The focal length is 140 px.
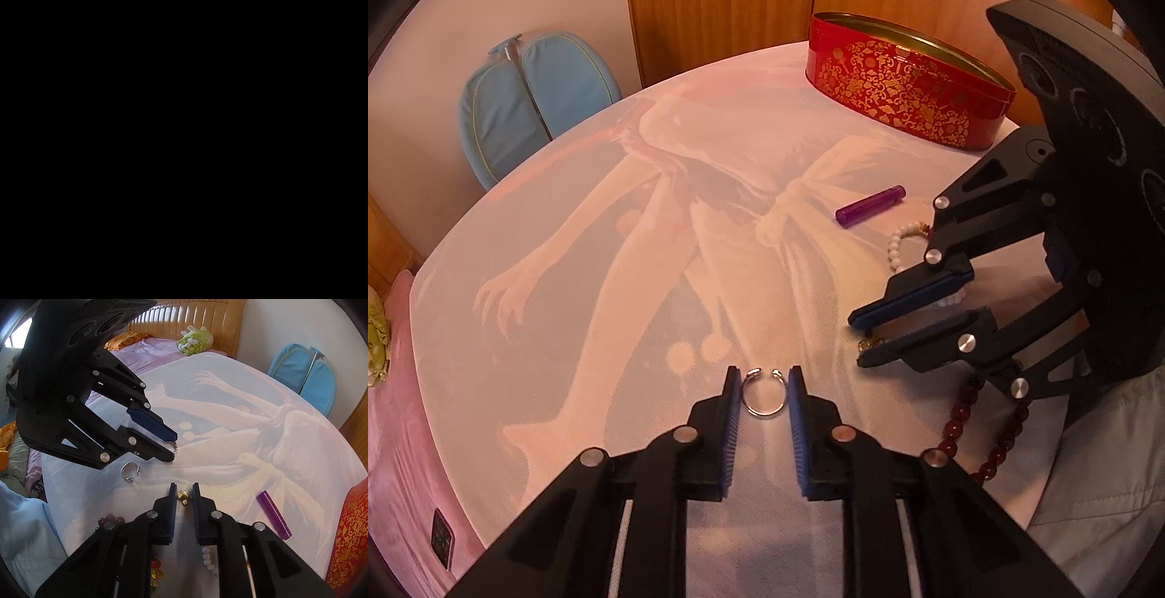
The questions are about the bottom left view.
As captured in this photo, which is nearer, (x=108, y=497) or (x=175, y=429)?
(x=108, y=497)

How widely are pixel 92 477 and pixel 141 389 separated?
0.11 meters

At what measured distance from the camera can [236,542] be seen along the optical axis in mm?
52

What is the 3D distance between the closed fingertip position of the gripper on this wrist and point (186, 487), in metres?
0.003

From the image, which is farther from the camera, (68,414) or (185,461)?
(185,461)

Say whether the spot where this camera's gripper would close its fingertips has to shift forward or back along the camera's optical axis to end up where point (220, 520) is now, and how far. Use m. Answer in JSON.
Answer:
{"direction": "back", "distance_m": 0.058}

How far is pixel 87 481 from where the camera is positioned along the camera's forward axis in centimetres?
13.1

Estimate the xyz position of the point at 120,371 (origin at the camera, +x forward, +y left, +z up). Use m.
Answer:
(0.112, 0.064, 0.078)

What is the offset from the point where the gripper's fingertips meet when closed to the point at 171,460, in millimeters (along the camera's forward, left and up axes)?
(9, 15, 28)

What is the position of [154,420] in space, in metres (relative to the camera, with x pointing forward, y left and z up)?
(0.134, 0.031, 0.031)

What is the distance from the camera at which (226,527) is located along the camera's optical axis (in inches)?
2.54

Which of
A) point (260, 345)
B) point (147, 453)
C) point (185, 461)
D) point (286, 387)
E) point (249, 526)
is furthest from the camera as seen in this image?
point (260, 345)

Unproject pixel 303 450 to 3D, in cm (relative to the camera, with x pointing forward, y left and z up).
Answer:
(15.2, -17.1, 0.2)

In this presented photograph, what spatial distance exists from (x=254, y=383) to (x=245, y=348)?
0.98m

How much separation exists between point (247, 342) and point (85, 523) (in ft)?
4.27

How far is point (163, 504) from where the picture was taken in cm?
9.0

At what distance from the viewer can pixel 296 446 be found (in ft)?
0.51

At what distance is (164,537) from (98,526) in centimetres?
8.9

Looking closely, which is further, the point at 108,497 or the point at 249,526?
the point at 108,497

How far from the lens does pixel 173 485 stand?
118 millimetres

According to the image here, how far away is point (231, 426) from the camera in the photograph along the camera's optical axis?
0.566ft

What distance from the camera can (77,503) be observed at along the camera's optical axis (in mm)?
115

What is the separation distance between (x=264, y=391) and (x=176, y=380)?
17.1 cm

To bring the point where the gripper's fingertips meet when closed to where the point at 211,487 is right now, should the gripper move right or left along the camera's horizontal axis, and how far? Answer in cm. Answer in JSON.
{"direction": "right", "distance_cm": 2.4}

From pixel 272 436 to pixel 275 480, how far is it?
6.5 centimetres

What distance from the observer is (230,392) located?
0.707 ft

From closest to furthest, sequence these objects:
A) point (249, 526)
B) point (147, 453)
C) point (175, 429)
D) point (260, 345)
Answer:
point (249, 526) → point (147, 453) → point (175, 429) → point (260, 345)
